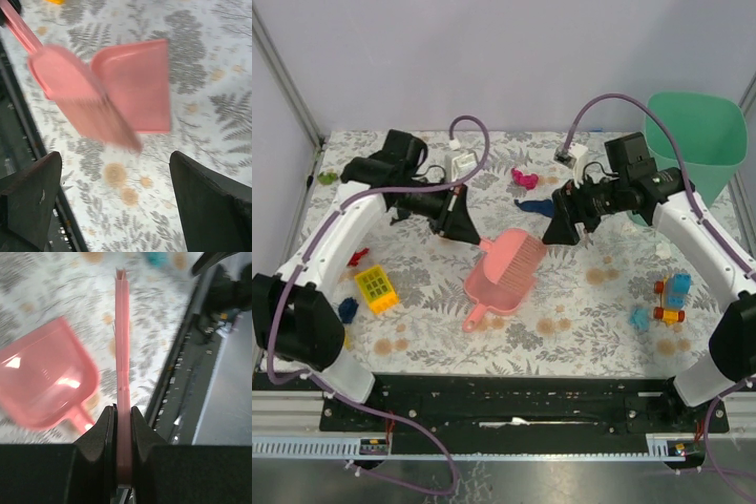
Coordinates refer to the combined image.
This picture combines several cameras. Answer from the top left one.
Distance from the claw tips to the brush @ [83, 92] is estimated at 0.06 metres.
